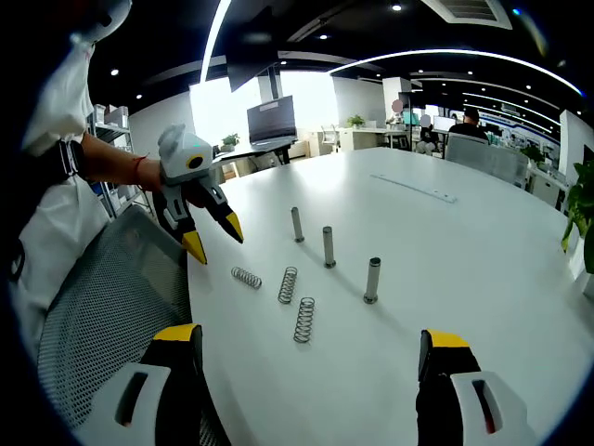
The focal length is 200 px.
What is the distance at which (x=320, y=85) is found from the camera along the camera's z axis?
3.807m

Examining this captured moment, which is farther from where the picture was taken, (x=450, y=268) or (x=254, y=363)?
(x=450, y=268)

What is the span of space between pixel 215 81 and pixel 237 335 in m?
4.554

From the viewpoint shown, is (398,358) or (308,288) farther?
(308,288)

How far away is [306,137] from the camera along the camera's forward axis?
4.319 m

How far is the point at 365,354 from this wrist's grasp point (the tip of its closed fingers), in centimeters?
7.6

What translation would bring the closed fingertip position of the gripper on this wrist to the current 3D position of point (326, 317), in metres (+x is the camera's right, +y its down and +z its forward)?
(0.017, 0.024, 0.073)

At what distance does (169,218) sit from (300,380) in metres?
0.244

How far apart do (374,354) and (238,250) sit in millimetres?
265

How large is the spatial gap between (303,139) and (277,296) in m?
4.747

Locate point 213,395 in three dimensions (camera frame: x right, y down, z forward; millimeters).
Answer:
(-87, 149, 126)

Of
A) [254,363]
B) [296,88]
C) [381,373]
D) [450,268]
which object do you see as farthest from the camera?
[296,88]

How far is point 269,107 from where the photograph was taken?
874 mm

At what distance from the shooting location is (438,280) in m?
0.211

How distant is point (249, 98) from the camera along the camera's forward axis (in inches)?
129.24

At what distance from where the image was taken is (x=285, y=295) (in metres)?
0.232

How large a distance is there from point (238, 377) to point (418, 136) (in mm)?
4899

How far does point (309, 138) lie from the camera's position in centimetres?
430.8

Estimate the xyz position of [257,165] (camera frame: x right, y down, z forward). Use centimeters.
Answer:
(-67.7, -98.9, 255.2)

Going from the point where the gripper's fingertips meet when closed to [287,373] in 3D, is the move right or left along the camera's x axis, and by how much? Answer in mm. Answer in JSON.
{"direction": "left", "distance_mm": 21}

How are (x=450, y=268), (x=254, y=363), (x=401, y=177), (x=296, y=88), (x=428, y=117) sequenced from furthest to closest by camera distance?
(x=296, y=88) > (x=428, y=117) > (x=401, y=177) > (x=450, y=268) > (x=254, y=363)

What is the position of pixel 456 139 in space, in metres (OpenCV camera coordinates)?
(0.831, -0.540, 0.758)

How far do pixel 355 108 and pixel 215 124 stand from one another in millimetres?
3611

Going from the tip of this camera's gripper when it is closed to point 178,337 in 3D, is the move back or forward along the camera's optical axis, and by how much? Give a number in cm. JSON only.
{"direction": "back", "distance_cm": 5.0}

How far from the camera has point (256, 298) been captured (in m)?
0.232

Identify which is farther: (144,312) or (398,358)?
(144,312)

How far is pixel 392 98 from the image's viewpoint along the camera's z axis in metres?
4.118
